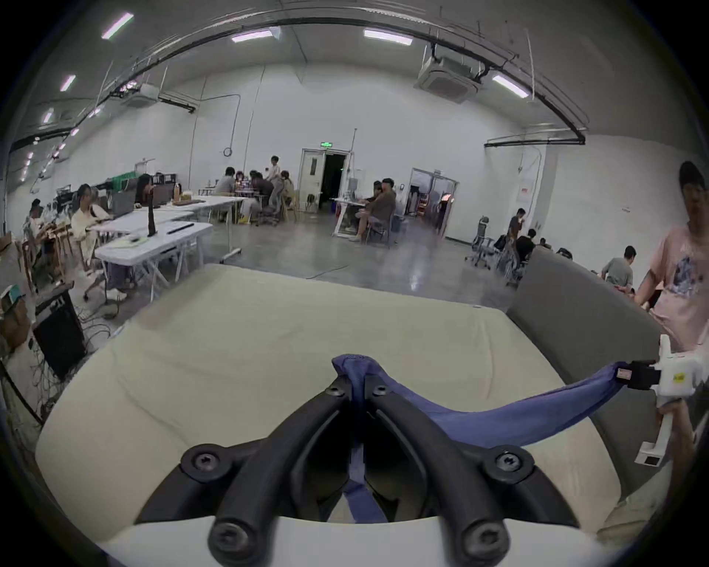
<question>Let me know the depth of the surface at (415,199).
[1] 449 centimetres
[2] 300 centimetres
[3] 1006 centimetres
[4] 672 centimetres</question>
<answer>4</answer>
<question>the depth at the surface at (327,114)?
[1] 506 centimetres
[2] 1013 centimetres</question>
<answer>1</answer>
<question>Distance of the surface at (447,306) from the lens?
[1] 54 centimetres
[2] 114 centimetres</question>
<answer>2</answer>
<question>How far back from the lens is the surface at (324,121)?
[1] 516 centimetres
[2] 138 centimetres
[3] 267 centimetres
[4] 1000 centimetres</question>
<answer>1</answer>
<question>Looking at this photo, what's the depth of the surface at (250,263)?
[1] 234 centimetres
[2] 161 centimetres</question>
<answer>1</answer>
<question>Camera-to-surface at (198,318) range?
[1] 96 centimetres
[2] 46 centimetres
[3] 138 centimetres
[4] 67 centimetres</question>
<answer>4</answer>
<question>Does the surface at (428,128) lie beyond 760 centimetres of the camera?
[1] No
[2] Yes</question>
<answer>1</answer>
